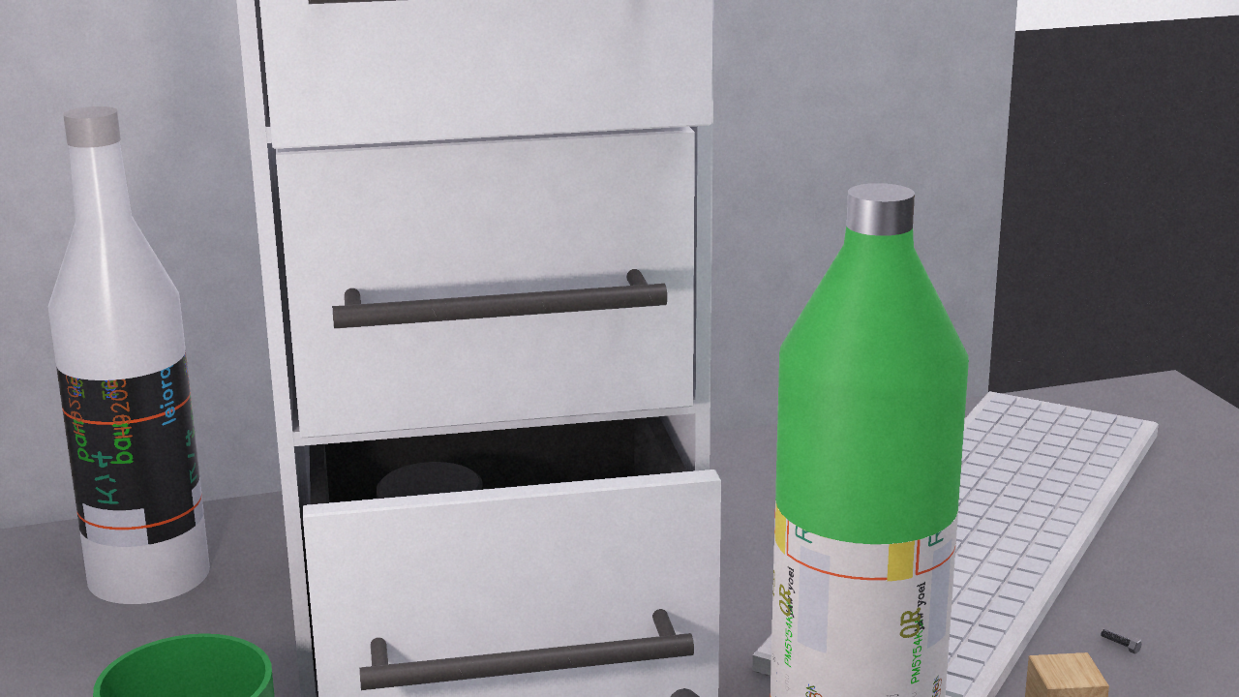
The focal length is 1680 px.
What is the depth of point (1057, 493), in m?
1.134
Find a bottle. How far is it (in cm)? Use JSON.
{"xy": [124, 386], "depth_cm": 99.0}
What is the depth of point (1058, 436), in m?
1.220
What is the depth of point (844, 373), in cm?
75.4
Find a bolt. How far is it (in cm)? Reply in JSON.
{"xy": [1124, 641], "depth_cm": 98.0}
